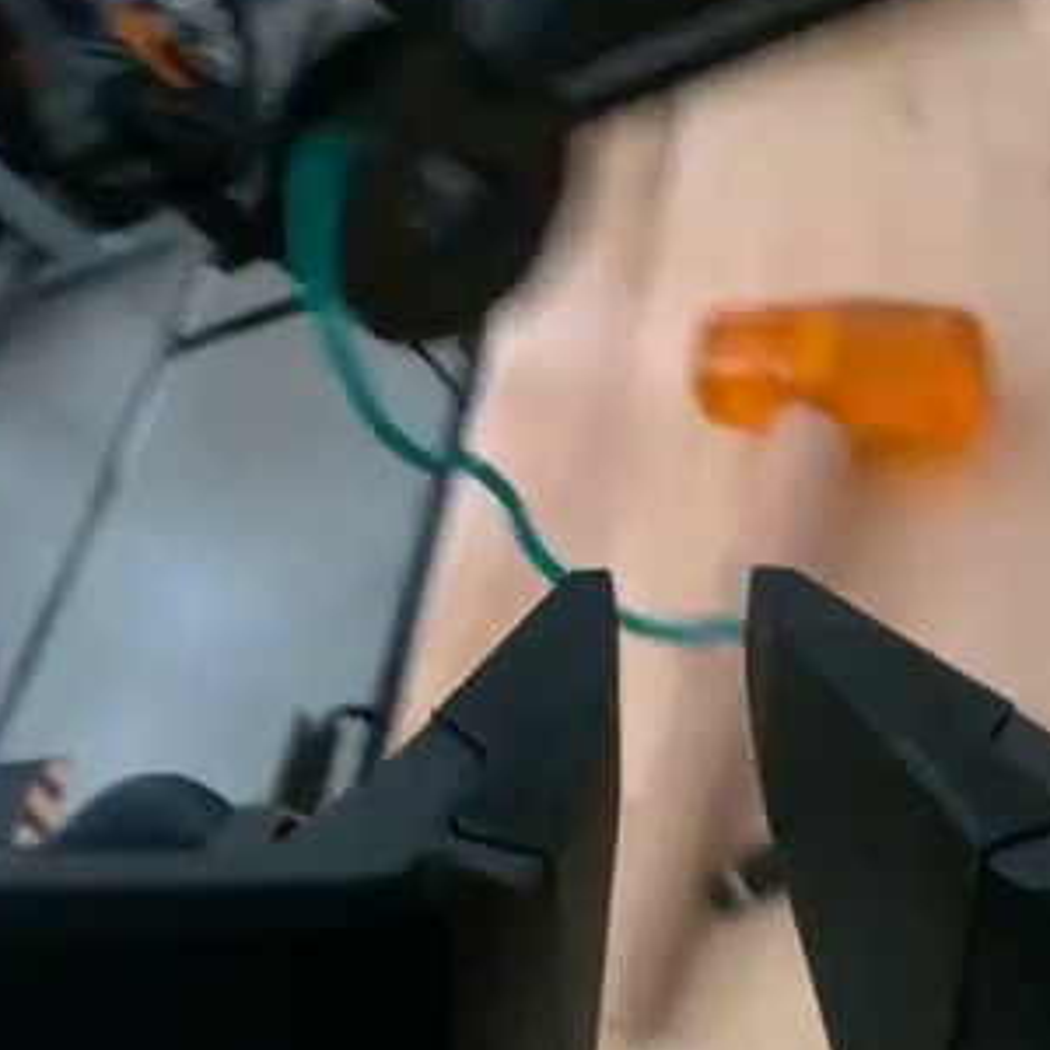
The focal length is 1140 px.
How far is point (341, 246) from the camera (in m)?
0.23
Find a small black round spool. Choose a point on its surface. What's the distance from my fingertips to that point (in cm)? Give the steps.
Where the fingertips would meet: at (675, 623), depth ≈ 10.9 cm
Small black round spool: at (456, 127), depth ≈ 23.3 cm
Ahead = object depth − fingertip depth = 23.3 − 10.9 = 12.4 cm
Right of the fingertips ≈ -3.3 cm
Down from the fingertips ≈ -8.1 cm
Distance = √(ahead² + right² + down²) = √(12.4² + (-3.3)² + (-8.1)²) = 15.2 cm
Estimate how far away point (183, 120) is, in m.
0.72
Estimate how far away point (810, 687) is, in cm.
8.6
